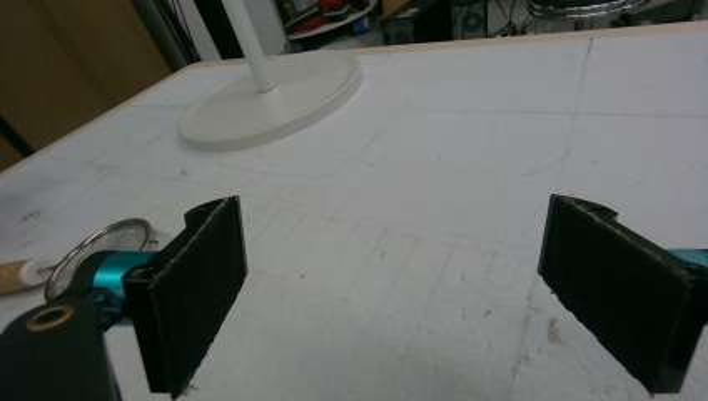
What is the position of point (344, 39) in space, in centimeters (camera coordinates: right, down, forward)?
(-6.9, -122.8, 277.0)

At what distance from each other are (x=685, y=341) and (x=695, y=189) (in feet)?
0.51

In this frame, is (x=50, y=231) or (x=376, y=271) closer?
(x=376, y=271)

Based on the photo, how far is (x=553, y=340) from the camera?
0.14 m

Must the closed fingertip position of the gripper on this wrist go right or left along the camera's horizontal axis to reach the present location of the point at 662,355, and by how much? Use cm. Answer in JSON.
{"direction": "right", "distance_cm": 4.5}

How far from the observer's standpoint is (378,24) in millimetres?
2810

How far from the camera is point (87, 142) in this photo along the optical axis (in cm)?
46.5

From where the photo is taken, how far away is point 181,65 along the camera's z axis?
197.8cm

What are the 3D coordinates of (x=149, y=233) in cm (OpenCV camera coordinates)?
(-13.7, 2.2, 24.2)

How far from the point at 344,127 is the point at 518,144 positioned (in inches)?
5.51

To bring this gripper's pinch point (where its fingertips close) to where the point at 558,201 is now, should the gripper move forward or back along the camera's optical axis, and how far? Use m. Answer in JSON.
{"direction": "back", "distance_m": 0.022}

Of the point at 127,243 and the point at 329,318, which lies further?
the point at 127,243

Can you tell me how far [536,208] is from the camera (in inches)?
7.37

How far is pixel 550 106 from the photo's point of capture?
0.835 ft

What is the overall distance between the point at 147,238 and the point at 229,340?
108 millimetres

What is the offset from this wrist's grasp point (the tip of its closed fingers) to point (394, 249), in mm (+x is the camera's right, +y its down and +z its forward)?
(13, 20, 78)

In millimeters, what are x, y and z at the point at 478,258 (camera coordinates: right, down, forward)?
(60, 28, 173)

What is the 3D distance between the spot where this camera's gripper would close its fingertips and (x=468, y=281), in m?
0.07

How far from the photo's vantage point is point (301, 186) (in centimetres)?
25.9

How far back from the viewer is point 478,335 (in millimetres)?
145

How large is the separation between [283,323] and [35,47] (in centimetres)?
197.2

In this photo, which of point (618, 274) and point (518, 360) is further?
point (518, 360)

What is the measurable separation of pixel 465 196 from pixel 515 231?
0.121 feet

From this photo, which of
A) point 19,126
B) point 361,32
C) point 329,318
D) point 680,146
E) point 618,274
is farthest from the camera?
point 361,32

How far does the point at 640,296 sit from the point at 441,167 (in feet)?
0.56

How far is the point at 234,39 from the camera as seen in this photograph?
134.3 cm

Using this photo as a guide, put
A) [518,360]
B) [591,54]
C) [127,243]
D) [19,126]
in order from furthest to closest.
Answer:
[19,126], [591,54], [127,243], [518,360]
